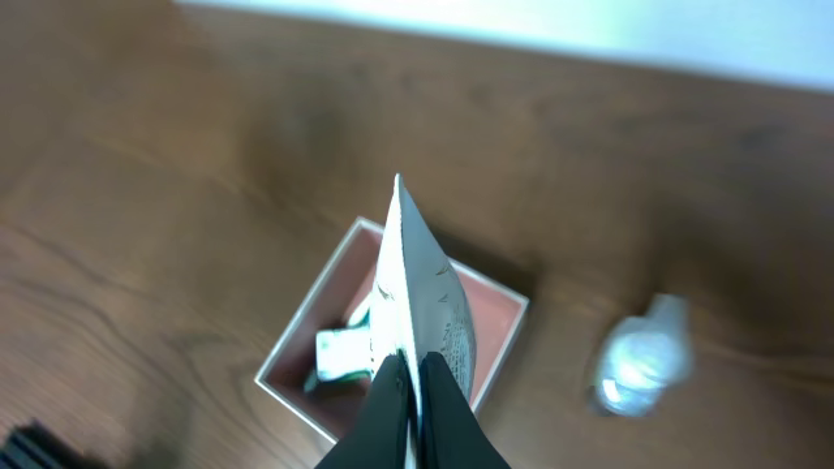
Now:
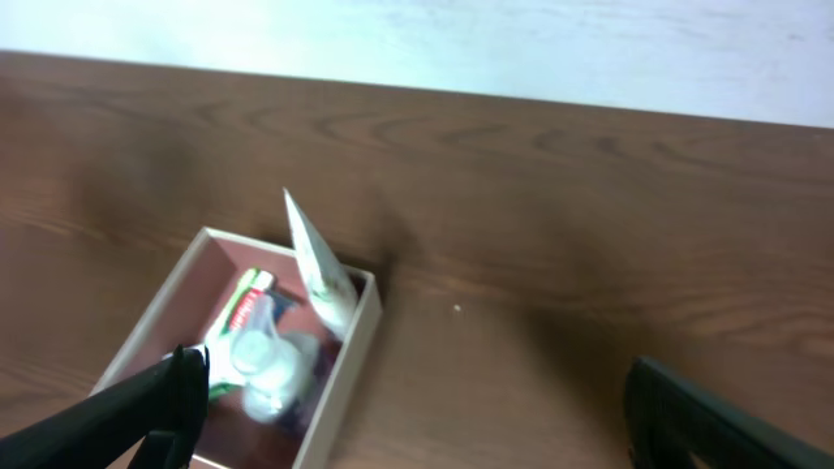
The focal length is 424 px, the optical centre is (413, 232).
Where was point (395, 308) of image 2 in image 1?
[537, 320]
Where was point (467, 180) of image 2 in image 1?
[639, 181]
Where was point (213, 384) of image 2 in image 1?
[357, 369]
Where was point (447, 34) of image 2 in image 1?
out of view
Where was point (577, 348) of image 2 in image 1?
[751, 413]
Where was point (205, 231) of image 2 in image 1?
[358, 222]
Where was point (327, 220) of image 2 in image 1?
[474, 210]
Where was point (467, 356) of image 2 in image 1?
hidden
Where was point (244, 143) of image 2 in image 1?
[394, 111]
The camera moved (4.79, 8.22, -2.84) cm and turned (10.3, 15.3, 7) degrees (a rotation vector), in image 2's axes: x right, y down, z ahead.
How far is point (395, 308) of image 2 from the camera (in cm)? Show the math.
In image 1: (537, 320)
Lens distortion: small
Without the rotation = (537, 320) rotated by (-10.3, -15.3, -7) degrees = (438, 388)
Parallax in y = 388 − 308 = 80 px
Pixels from centre = 388 − 232 = 156 px
Depth = (focal length × move down − pixels from centre × move ahead) ÷ parallax = (424 × 8.22 − 156 × (-2.84)) ÷ 80 = (3485.28 − (-443.04)) ÷ 80 = 3928.32 ÷ 80 = 49.1 cm
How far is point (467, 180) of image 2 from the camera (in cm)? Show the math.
In image 1: (639, 181)
Lens distortion: small
Without the rotation = (639, 181) rotated by (-10.3, -15.3, -7) degrees = (505, 241)
Parallax in y = 241 − 180 = 61 px
Pixels from centre = 241 − 232 = 9 px
Depth = (focal length × move down − pixels from centre × move ahead) ÷ parallax = (424 × 8.22 − 9 × (-2.84)) ÷ 61 = (3485.28 − (-25.56)) ÷ 61 = 3510.84 ÷ 61 = 57.6 cm
